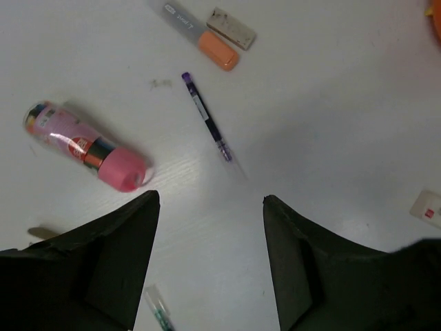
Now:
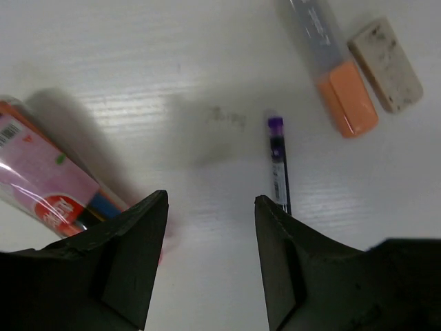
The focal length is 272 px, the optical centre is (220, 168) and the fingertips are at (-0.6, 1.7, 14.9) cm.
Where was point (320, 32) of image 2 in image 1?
[186, 23]
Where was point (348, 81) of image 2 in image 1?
[209, 39]
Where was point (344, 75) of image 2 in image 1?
[207, 38]
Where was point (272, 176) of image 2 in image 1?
[195, 105]
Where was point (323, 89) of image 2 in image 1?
[203, 49]
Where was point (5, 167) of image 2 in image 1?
[51, 128]
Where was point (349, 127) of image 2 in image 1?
[223, 63]
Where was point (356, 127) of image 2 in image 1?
[226, 61]
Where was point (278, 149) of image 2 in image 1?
[191, 88]
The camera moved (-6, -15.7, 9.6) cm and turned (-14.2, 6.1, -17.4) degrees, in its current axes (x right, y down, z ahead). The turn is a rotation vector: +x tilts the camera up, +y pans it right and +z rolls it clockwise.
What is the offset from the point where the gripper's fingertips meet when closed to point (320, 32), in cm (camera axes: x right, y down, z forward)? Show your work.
Match in image 1: (186, 23)
Lens distortion: small
With the camera's turn undone = (186, 23) rotated by (14.2, -6.1, 17.4) degrees = (213, -90)
Parallax in y = -90 − 32 = -122 px
Pixels from centre = -90 − 168 = -258 px
Depth = (focal length × move down − pixels from centre × move ahead) / parallax = (272 × (-15.7) − (-258) × 9.6) / (-122) = (-4270.4 − (-2476.8)) / (-122) = -1793.6 / (-122) = 14.7 cm
Right of the camera = (x − centre x) × depth / focal length = (320 − 220) × 14.7 / 272 = 5.4 cm
Down from the camera = (y − centre y) × depth / focal length = (32 − 168) × 14.7 / 272 = -7.3 cm
From the fingertips = (right, down, depth) − fingertips = (5.4, -7.3, 14.7) − (-0.6, 1.7, 14.9) = (6.0, -9.0, -0.2) cm
Would closing now pinch that exact spot? no
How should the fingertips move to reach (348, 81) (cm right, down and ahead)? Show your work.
Match in image 1: (209, 39)
Lens distortion: small
With the camera's turn undone = (209, 39) rotated by (14.2, -6.1, 17.4) degrees = (233, -58)
Parallax in y = -58 − 81 = -139 px
Pixels from centre = -58 − 168 = -226 px
Depth = (focal length × move down − pixels from centre × move ahead) / parallax = (272 × (-15.7) − (-226) × 9.6) / (-139) = (-4270.4 − (-2169.6)) / (-139) = -2100.8 / (-139) = 15.1 cm
Right of the camera = (x − centre x) × depth / focal length = (348 − 220) × 15.1 / 272 = 7.1 cm
Down from the camera = (y − centre y) × depth / focal length = (81 − 168) × 15.1 / 272 = -4.8 cm
From the fingertips = (right, down, depth) − fingertips = (7.1, -4.8, 15.1) − (-0.6, 1.7, 14.9) = (7.7, -6.5, 0.2) cm
Would closing now pinch that exact spot? no
